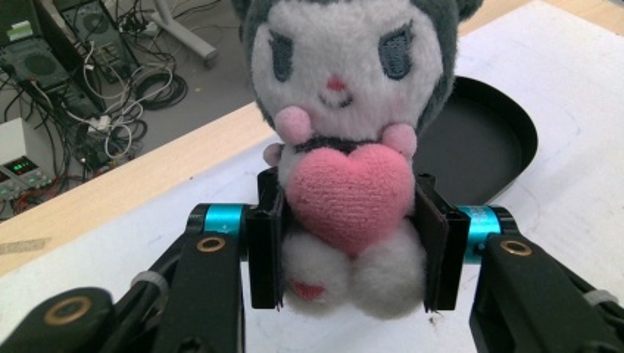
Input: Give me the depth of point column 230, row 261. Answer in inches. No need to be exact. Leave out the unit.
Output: 3
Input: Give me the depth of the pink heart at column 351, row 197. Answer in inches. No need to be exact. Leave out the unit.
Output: 2
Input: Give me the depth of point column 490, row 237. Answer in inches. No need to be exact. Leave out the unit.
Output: 3
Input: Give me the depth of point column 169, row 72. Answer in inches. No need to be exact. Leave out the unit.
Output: 56
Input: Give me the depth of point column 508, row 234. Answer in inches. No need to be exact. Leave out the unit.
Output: 3
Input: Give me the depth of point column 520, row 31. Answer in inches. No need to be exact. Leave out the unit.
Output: 18
